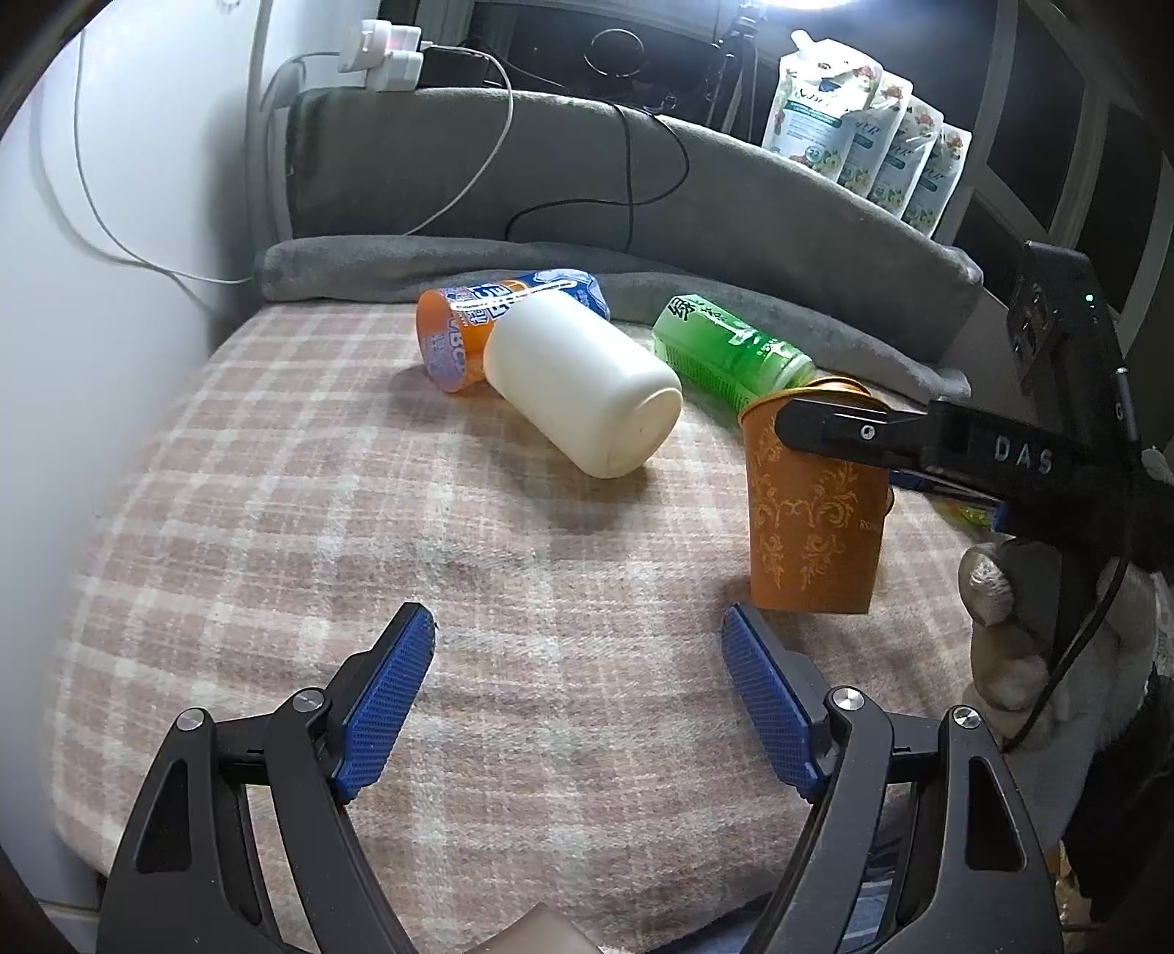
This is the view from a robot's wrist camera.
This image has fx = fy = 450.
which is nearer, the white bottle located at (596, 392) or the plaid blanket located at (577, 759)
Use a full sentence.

Of the white bottle located at (596, 392) and the plaid blanket, the shallower in depth is the plaid blanket.

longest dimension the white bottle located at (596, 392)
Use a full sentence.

The estimated length of the white bottle located at (596, 392) is 10.9 centimetres.

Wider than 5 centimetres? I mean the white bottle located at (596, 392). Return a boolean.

True

